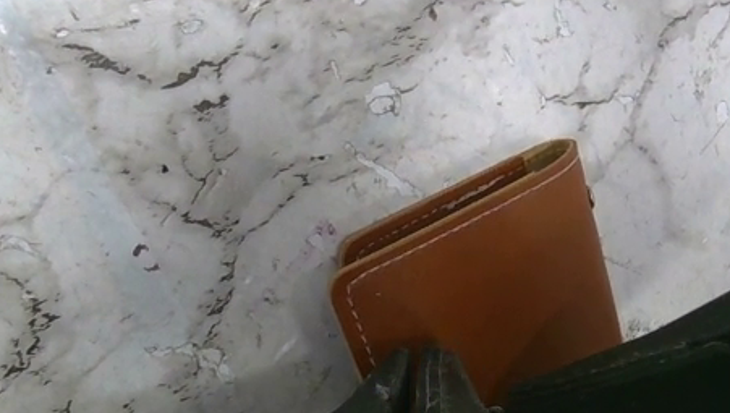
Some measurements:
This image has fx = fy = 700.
- Determine whether the spot at pixel <356, 10> is positioned farther from the camera than the spot at pixel <4, 25>.
- Yes
- Measure the straight-line distance from the spot at pixel <513, 0> to the spot at pixel <504, 52>.
- 1.3 cm
- Estimate how far from the lens the spot at pixel <143, 363> is.
- 14.0 cm
- Can you tell how far the spot at pixel <232, 412> is from the camera?
- 15.0 cm
- How far does the spot at pixel <504, 52> lie from the point of view of this shot?
- 17.7 cm
- Is the spot at pixel <26, 135> nearer than 7 cm to the camera or not?
- No
- Quick check: how far is the spot at pixel <143, 363> from the spot at pixel <356, 10>?
- 8.5 cm
